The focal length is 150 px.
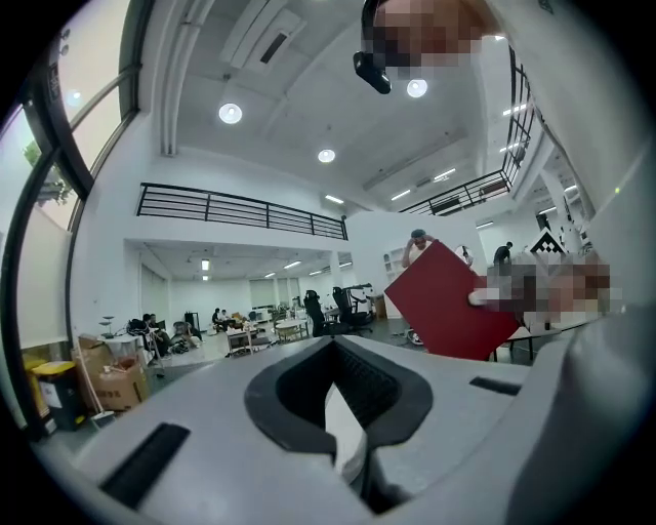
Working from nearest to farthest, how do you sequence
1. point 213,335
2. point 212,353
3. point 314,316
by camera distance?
1. point 314,316
2. point 212,353
3. point 213,335

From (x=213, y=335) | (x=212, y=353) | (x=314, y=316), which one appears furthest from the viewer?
(x=213, y=335)

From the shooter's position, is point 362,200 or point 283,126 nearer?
point 283,126

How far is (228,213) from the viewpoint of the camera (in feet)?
11.120

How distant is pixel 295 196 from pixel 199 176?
9.870 feet

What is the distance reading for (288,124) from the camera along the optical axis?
3.939 m

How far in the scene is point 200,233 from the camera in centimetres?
273.1

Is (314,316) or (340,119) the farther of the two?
(340,119)

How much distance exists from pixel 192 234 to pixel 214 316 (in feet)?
17.852

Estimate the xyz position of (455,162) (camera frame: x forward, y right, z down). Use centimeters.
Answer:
(581.4, 649.4, -501.9)

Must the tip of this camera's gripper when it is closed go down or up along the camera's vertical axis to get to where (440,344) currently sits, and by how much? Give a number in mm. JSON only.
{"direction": "down", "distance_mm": 118}

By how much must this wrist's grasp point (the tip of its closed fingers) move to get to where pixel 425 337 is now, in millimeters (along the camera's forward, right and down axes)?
(166, 197, 110)

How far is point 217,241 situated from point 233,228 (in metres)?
0.493

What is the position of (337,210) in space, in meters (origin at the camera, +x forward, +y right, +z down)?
(8.363, 0.512, -2.767)

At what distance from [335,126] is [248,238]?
15.107ft

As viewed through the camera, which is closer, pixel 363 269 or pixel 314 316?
pixel 314 316

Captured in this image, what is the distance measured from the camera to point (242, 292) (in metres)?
7.315

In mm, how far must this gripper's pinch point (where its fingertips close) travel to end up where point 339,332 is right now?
2537

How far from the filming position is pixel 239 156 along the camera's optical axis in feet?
12.004

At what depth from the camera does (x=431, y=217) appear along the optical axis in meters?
3.840

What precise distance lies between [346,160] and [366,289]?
5322 mm

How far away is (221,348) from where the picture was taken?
399.2cm

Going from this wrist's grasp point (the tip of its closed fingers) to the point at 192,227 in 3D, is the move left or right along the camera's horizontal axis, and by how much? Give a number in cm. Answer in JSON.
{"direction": "left", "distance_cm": 290.1}

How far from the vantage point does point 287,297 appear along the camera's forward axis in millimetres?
8154

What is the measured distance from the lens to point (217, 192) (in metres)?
3.216

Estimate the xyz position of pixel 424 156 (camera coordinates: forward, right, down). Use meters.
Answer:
(5.408, 4.223, -4.575)

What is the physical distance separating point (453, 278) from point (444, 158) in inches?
358.46
